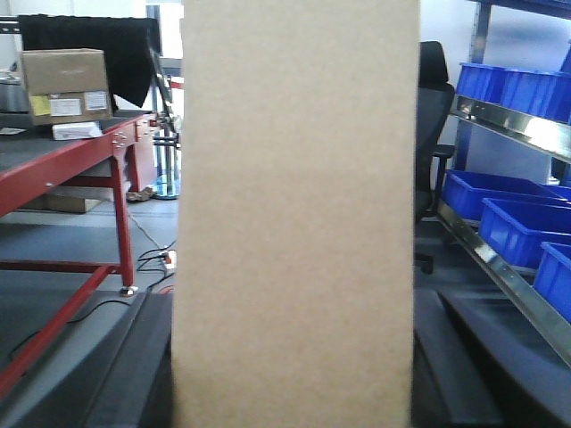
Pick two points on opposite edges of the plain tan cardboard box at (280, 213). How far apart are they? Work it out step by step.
True size ≈ 4.3 cm
Endpoints: (179, 211), (412, 216)
Size in the image = √((412 − 179)² + (216 − 211)²) = 233 px
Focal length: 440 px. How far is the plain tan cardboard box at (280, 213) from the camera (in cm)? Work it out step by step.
Distance from the camera = focal length × true size ÷ size in the image = 440 × 4.3 ÷ 233 = 8.1 cm
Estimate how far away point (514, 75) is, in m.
1.74
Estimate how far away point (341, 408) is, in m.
0.08
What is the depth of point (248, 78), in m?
0.08
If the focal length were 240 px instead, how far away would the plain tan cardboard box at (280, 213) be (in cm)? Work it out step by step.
Distance from the camera = focal length × true size ÷ size in the image = 240 × 4.3 ÷ 233 = 4.4 cm
